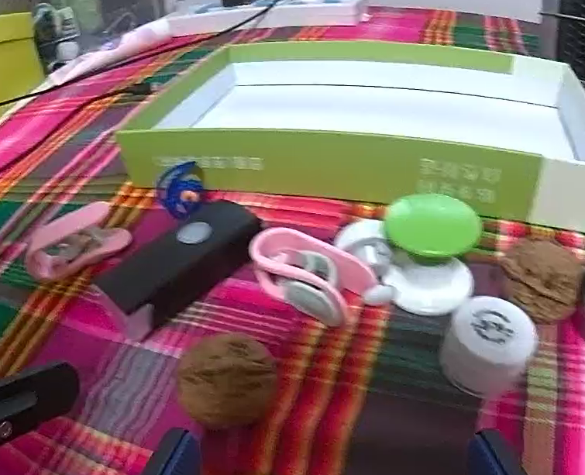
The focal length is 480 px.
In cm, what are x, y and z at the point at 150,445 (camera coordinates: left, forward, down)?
(4.4, 13.1, 6.2)

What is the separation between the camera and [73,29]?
22.85 inches

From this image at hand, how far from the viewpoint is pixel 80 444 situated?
0.441 feet

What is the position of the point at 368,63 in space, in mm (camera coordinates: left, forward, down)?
(-50, 312, -121)

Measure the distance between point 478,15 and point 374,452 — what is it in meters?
0.57

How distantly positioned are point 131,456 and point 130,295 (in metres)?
0.05

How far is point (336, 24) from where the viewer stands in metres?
0.49

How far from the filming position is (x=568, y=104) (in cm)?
25.2

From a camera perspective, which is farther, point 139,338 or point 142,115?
point 142,115

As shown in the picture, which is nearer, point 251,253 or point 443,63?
point 251,253

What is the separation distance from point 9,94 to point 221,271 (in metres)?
0.45

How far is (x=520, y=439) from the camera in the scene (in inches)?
4.61

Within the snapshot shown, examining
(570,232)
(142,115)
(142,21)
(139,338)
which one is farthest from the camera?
(142,21)

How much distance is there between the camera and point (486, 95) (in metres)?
0.29

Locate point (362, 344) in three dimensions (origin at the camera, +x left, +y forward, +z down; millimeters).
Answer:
(-23, 153, 35)

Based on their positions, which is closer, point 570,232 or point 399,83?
point 570,232

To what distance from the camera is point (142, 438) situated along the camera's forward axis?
133 mm

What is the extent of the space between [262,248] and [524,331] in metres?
0.10

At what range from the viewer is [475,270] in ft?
0.57

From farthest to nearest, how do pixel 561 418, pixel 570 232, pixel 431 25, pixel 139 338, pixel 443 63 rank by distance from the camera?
pixel 431 25, pixel 443 63, pixel 570 232, pixel 139 338, pixel 561 418

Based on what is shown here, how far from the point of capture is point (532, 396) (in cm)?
12.8

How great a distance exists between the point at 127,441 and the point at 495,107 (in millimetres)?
281

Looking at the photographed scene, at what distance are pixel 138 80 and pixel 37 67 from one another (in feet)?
0.68
